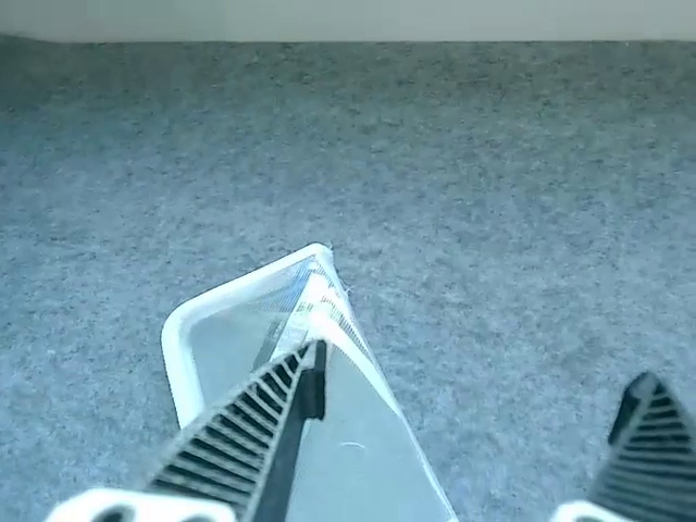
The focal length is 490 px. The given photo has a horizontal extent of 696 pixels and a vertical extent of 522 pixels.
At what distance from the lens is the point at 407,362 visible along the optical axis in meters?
0.306

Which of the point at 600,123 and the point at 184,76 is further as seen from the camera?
the point at 184,76

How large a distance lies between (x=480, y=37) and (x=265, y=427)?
474 mm

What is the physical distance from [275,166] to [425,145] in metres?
0.128

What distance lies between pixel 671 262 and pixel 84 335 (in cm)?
40.4

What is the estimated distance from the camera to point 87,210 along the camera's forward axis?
42.8 cm

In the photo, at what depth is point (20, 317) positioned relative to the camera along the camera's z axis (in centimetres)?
37.6

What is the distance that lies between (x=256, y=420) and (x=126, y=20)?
0.600 m

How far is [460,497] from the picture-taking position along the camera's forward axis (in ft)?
0.859

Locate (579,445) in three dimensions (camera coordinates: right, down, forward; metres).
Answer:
(0.117, 0.100, 0.266)

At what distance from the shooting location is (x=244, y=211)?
0.398m

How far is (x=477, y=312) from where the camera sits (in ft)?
1.039

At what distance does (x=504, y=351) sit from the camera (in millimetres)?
300

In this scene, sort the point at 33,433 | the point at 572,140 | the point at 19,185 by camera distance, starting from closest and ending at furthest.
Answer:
the point at 33,433
the point at 572,140
the point at 19,185

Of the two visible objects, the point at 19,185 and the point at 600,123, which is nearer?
the point at 600,123

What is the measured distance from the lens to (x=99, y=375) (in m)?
0.337

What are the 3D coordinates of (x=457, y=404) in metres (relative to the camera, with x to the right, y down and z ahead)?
(0.056, 0.084, 0.288)
